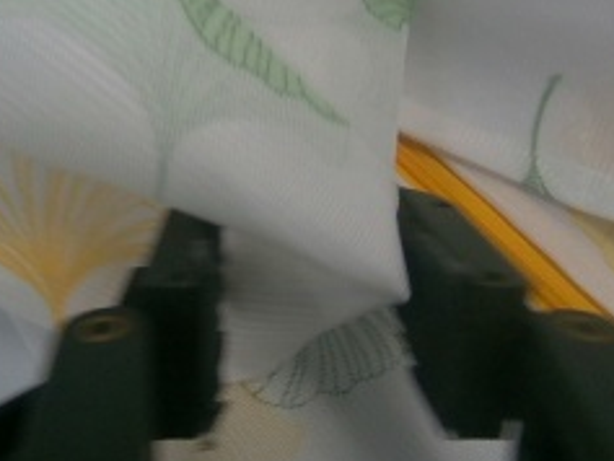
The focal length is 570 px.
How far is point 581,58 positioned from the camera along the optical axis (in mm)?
148

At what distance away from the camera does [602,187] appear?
0.437ft

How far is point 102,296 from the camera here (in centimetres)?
10.5

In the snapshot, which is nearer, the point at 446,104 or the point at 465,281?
the point at 465,281

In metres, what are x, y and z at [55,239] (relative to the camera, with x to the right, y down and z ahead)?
(-0.051, 0.002, 0.110)

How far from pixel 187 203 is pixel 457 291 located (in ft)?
0.140

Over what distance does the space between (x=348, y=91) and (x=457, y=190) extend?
0.032m

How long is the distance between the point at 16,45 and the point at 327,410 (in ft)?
0.243

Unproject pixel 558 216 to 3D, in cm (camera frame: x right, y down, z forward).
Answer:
(5.5, -0.3, 13.0)

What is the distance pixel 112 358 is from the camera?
6.5cm

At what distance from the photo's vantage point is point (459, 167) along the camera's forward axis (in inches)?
5.17

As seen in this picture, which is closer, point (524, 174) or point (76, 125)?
point (76, 125)

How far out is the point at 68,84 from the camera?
0.260ft

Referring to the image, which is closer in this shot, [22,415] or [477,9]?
[22,415]

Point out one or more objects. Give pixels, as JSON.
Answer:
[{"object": "orange strip", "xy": [488, 231]}]

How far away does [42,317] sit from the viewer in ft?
0.337

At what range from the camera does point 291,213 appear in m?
0.090
